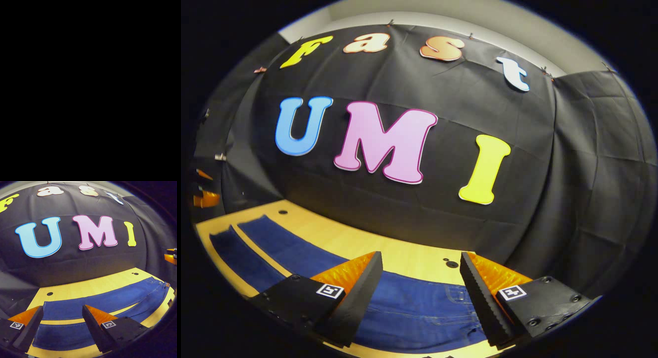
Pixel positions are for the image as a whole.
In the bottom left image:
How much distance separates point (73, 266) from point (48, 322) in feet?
1.443

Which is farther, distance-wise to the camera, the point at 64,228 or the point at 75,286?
the point at 75,286

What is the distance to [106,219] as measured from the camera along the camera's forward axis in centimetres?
47.5

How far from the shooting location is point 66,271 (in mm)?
566

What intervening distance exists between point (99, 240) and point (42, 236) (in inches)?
14.76

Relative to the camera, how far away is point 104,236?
0.520m

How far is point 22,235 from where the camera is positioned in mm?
324

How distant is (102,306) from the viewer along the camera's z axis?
405mm

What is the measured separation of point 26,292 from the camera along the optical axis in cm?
51.3

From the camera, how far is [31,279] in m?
0.498

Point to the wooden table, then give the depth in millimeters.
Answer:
(82,289), 595 millimeters

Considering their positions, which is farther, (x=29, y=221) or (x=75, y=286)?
(x=75, y=286)

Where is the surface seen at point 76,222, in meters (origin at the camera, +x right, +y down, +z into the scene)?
(-0.051, -0.338, 0.420)

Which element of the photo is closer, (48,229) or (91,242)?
(48,229)

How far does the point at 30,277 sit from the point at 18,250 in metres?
0.259

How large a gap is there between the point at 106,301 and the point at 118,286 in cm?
20.6

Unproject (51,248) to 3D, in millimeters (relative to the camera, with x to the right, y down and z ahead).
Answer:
(-221, -150, 434)

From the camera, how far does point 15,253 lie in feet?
1.172
